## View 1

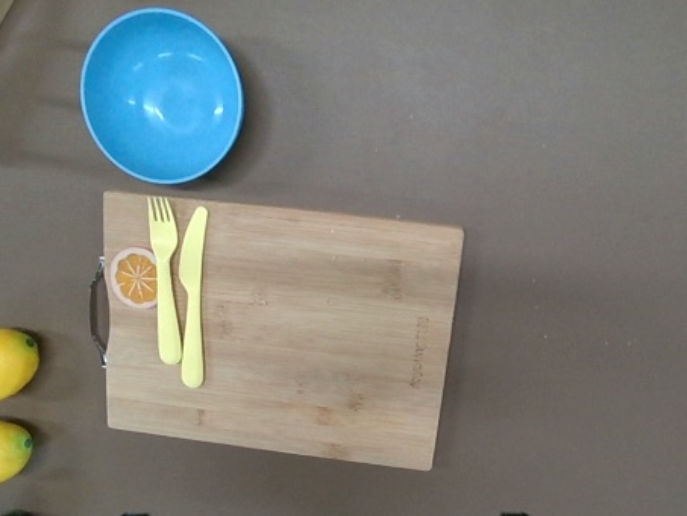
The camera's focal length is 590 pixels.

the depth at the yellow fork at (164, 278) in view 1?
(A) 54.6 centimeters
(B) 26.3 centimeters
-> (A) 54.6 centimeters
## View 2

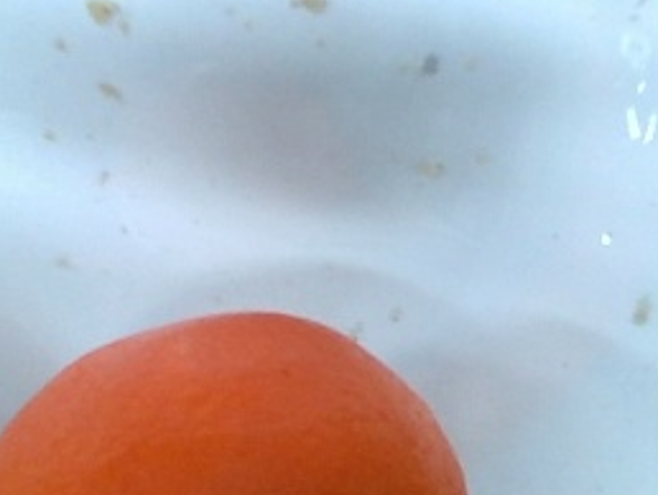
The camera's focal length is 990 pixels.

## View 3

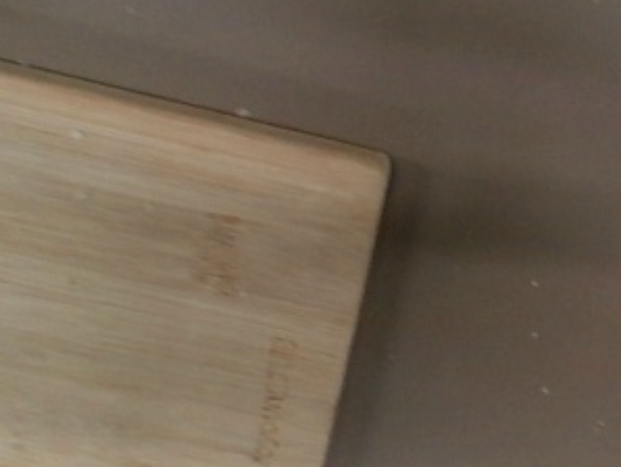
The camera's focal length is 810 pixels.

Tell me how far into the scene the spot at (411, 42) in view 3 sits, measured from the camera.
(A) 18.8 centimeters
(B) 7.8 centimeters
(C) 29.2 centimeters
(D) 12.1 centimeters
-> (C) 29.2 centimeters
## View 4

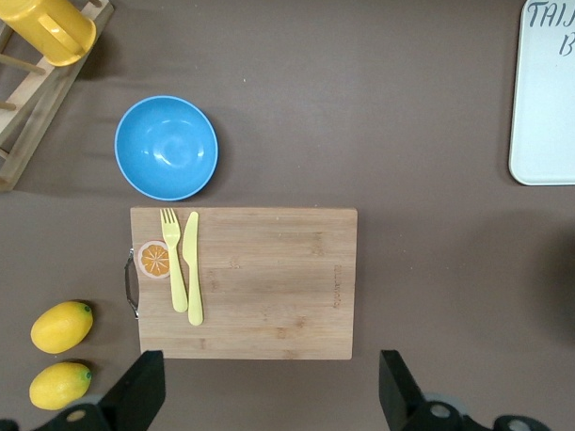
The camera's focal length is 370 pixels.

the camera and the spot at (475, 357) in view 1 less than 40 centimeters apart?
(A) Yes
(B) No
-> (B) No
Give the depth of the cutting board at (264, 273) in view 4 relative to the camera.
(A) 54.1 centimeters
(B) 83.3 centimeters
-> (A) 54.1 centimeters
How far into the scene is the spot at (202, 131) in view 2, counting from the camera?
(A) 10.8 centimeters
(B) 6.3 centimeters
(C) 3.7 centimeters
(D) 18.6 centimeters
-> (D) 18.6 centimeters
